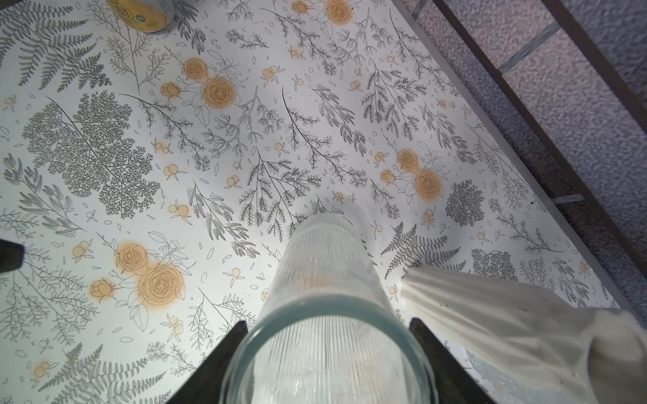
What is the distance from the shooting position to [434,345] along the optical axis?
2.81 inches

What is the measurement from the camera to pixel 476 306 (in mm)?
170

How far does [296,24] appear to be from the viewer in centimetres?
31.3

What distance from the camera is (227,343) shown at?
0.072m

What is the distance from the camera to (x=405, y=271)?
11.33 inches

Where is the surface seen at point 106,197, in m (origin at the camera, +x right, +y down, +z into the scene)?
(-0.241, -0.006, 0.248)

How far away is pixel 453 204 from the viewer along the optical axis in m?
0.311

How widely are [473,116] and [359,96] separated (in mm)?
173

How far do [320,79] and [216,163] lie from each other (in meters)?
0.170

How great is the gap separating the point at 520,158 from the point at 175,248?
1.641 feet

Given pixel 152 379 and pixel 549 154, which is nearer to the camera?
pixel 152 379

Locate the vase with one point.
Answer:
[325, 273]

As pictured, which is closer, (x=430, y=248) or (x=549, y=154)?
(x=430, y=248)

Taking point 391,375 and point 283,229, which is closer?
point 391,375

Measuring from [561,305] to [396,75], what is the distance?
30.1cm

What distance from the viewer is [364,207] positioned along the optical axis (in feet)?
0.956

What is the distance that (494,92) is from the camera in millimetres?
335

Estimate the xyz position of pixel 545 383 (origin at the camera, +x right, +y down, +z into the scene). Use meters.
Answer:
(0.120, 0.092, 0.124)
